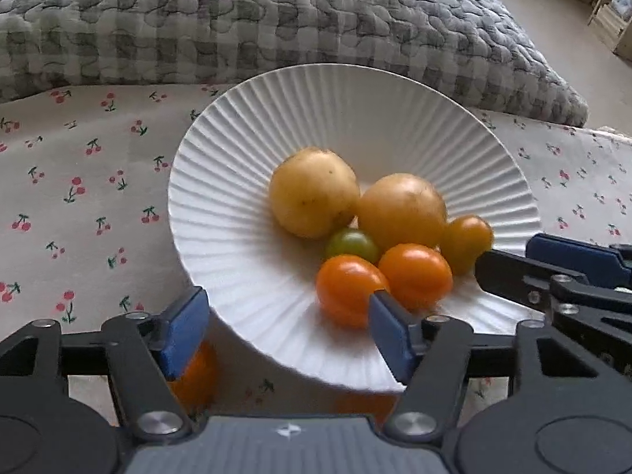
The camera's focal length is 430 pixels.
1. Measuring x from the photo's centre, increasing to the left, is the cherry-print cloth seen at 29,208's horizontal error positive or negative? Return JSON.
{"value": "positive"}
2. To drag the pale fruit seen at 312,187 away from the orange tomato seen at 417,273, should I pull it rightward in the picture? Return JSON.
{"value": "no"}
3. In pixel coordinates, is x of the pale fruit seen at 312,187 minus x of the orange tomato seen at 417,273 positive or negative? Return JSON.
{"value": "negative"}
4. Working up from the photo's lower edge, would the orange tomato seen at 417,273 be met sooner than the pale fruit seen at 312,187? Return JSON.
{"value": "yes"}
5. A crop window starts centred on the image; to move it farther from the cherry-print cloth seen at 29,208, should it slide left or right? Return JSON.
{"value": "right"}
